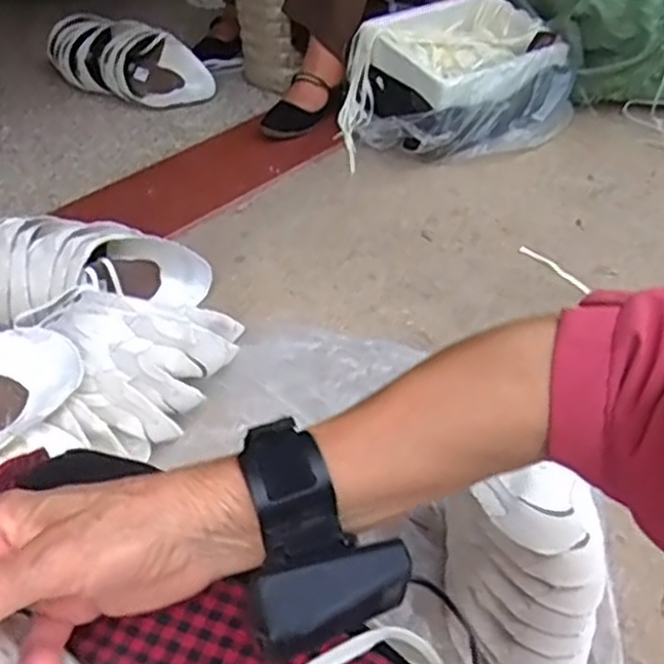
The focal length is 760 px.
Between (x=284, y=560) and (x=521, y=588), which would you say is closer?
(x=284, y=560)

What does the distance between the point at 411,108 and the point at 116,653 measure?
1.152 meters

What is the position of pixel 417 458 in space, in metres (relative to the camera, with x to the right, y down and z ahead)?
(0.038, 0.056, 0.342)

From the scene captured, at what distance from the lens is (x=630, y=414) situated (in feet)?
1.088

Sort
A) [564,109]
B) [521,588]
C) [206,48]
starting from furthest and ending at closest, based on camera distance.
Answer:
[206,48] > [564,109] > [521,588]

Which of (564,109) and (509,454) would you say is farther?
(564,109)

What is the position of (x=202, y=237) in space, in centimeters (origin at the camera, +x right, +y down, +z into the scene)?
(-20.4, -14.9, 119.1)

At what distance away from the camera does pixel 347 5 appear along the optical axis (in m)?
1.363

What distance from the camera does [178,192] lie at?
51.19 inches

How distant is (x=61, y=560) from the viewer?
0.292 m

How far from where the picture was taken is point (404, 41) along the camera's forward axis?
1377 millimetres

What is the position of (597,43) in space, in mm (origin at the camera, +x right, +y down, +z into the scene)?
(506, -549, 1418)

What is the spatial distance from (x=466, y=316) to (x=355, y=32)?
0.611 m

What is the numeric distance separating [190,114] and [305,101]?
250 mm

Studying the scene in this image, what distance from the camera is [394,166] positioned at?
1.390 m

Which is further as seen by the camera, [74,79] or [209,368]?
[74,79]

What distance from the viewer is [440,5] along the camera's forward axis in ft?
4.824

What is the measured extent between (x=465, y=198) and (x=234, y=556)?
111.2cm

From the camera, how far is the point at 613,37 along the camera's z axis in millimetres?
1406

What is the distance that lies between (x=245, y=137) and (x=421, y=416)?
1121 millimetres

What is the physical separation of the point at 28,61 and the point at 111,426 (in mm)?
1203

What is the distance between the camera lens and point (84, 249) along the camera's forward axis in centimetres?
98.2

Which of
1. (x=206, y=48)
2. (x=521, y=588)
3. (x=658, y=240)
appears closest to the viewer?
(x=521, y=588)
